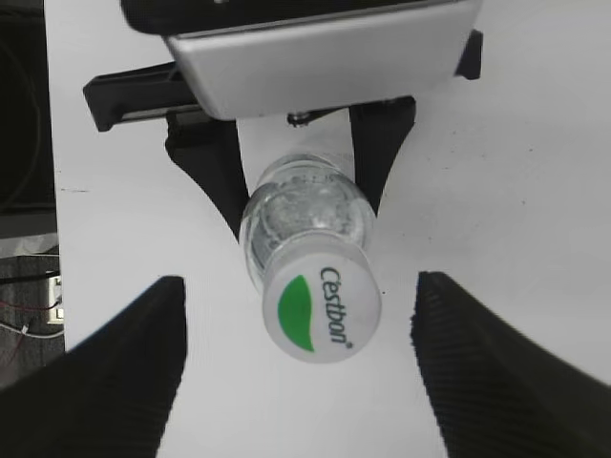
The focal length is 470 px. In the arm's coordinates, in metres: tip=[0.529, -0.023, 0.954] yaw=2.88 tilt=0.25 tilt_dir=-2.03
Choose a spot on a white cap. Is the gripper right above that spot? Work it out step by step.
White cap: at (322, 307)
Spot straight below the gripper: (303, 309)
Gap right in the picture ≈ 0.005 m
Gap up in the picture ≈ 0.000 m
Picture right, in the arm's axes = (cos(yaw), sin(yaw)) = (cos(2.88), sin(2.88)) = (-0.966, 0.259)
Picture up, in the arm's axes = (-sin(yaw), cos(yaw)) = (-0.259, -0.966)
Move = gap right · picture right + gap up · picture up = 0.005 · (-0.966, 0.259) + 0.000 · (-0.259, -0.966) = (-0.005, 0.001) m
New position = tip + move = (0.529, -0.023) + (-0.005, 0.001) = (0.524, -0.022) m
Length of the move = √((-0.005)² + 0.001²) = 0.005 m
Lined up (within 0.02 m)? 0.005 < 0.02, so yes
